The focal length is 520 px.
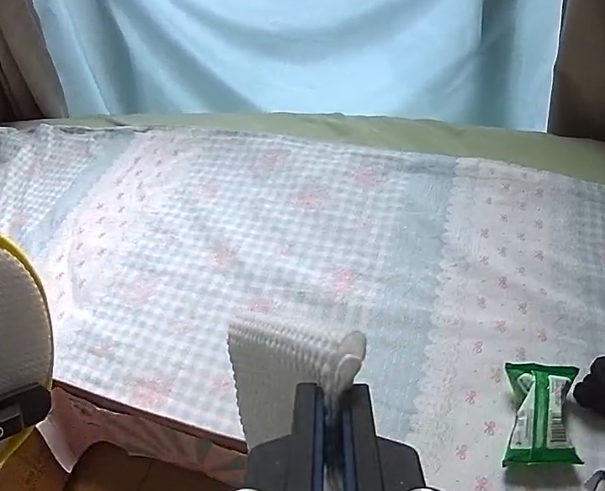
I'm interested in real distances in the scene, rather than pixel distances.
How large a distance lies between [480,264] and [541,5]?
584 mm

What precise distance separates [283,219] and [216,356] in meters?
0.224

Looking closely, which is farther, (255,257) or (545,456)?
(255,257)

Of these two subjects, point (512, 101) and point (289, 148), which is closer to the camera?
point (289, 148)

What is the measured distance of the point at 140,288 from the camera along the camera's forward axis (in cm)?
65.9

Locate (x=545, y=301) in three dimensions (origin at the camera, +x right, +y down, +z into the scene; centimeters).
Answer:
(27.6, 6.2, 53.9)

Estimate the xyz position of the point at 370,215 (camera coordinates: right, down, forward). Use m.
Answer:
(0.091, -0.040, 0.686)

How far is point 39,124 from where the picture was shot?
41.55 inches

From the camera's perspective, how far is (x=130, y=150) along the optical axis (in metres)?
0.912

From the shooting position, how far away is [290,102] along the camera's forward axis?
1.144m

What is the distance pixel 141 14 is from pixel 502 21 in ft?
2.659

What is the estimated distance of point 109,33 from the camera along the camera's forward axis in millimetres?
1175

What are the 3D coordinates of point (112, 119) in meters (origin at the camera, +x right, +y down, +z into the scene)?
(-0.402, -0.267, 1.018)

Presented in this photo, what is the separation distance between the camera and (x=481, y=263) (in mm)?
595

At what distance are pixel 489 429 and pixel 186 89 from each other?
1.055 meters

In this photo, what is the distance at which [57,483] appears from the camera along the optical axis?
444mm

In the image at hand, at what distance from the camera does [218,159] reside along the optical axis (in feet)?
2.754

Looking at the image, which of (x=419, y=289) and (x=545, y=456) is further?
(x=419, y=289)

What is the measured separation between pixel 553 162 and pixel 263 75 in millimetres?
668

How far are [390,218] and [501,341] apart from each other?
0.767ft

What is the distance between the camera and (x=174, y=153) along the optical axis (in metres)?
0.879

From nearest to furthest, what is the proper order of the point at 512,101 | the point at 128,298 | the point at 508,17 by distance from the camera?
the point at 128,298 → the point at 508,17 → the point at 512,101

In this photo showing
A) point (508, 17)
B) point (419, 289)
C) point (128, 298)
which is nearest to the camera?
point (419, 289)
